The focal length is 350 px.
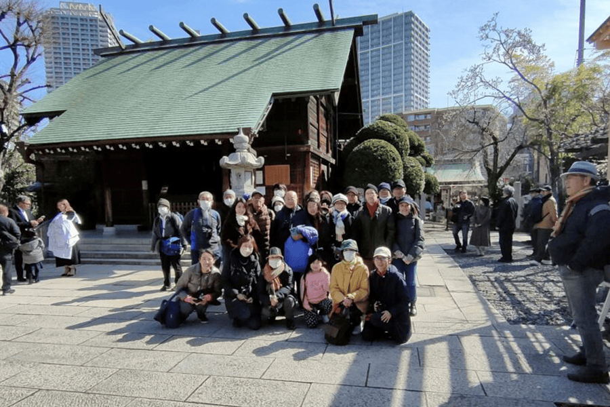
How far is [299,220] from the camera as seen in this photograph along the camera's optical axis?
547cm

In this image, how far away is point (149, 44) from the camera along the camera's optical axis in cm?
1612

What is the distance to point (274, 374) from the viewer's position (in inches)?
135

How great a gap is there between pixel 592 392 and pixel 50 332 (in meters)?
6.06

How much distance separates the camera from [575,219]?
10.4 feet

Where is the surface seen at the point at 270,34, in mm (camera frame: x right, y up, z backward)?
(-1441, 7117, -14938)

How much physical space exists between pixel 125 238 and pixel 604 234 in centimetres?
1105

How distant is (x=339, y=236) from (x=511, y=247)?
576 centimetres

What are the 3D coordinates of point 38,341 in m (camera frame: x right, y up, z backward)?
(-3.33, -1.72, -4.43)

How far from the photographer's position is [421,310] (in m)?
5.35

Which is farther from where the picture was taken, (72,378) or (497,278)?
(497,278)

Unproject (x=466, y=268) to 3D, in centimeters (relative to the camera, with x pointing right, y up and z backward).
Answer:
(384, -154, -842)

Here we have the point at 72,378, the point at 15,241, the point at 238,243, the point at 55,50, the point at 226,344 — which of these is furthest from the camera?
the point at 55,50

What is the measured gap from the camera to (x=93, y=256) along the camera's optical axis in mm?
9891

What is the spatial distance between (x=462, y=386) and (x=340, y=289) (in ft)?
5.42

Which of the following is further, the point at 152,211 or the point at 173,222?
the point at 152,211

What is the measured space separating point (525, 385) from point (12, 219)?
28.7 feet

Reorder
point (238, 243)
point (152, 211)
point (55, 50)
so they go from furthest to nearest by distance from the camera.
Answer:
point (55, 50), point (152, 211), point (238, 243)

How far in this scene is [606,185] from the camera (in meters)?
3.32

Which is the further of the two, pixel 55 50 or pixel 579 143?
pixel 55 50

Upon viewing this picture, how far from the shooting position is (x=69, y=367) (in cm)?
370

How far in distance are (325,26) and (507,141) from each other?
16129 millimetres

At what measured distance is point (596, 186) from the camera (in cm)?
324
